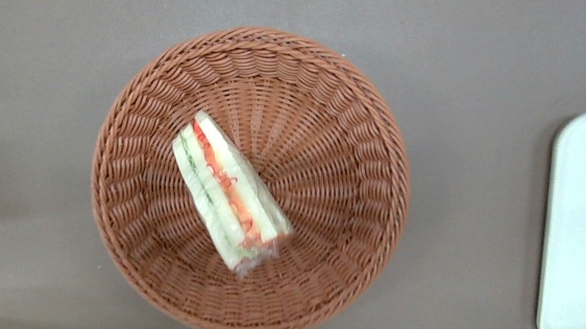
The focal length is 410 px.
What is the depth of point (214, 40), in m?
0.336
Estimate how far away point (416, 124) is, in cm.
40.7
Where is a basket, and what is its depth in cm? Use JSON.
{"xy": [336, 111], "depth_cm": 38.7}
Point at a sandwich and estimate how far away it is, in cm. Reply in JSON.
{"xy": [228, 195], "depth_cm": 32.6}
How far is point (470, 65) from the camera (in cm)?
39.1
